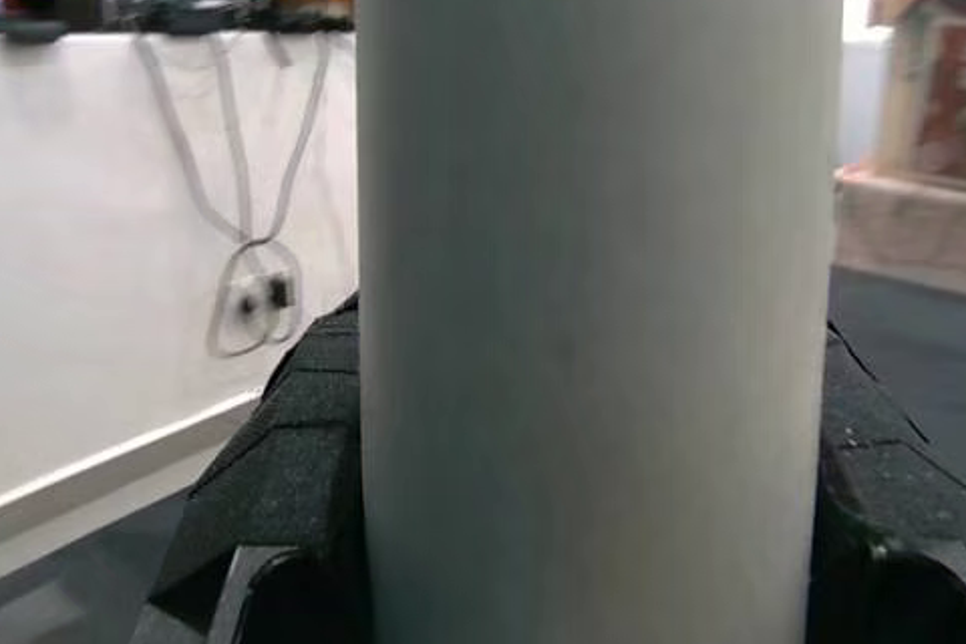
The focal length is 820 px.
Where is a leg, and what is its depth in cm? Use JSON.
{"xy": [602, 230], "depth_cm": 5.5}
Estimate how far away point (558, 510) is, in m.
0.057
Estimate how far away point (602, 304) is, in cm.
5.5
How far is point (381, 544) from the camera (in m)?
0.064
